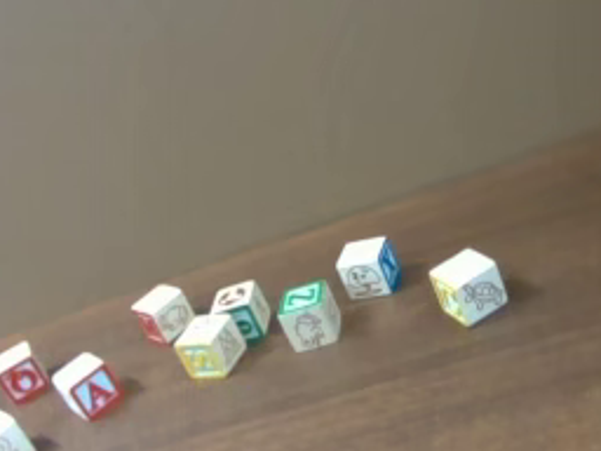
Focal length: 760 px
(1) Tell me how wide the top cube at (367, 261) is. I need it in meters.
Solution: 0.040 m.
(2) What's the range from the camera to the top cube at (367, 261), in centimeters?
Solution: 49.8 cm.
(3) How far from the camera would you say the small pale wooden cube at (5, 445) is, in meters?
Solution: 0.478 m.
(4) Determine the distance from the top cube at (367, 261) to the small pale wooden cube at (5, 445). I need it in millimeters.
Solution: 256 mm.
